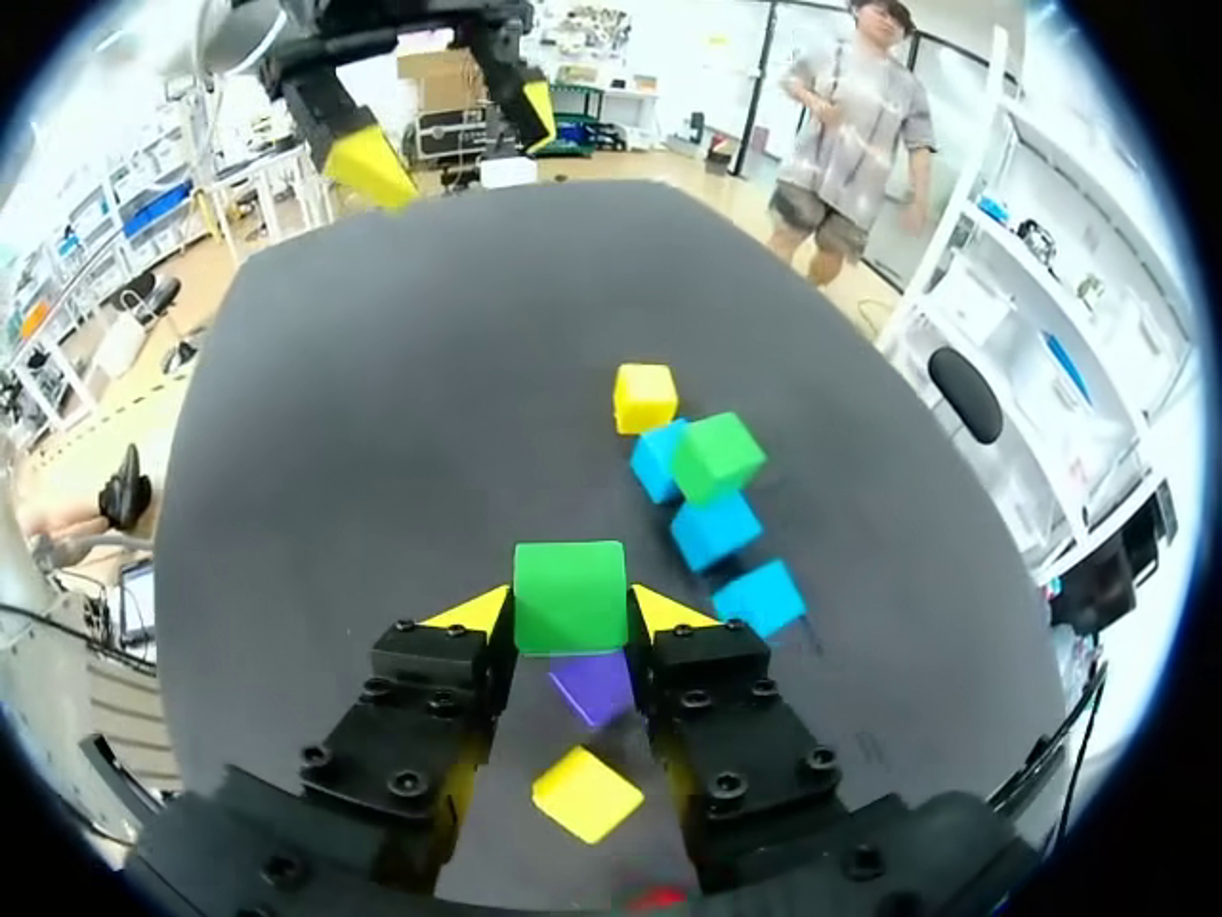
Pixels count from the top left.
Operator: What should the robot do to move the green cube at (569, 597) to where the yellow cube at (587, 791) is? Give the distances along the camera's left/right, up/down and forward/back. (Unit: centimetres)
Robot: Right 0.5 cm, down 8.8 cm, forward 0.9 cm
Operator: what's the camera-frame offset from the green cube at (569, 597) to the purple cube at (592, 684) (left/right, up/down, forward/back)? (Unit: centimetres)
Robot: Right 0.7 cm, down 5.2 cm, forward 3.6 cm
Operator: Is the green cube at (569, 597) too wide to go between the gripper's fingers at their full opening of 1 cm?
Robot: Yep
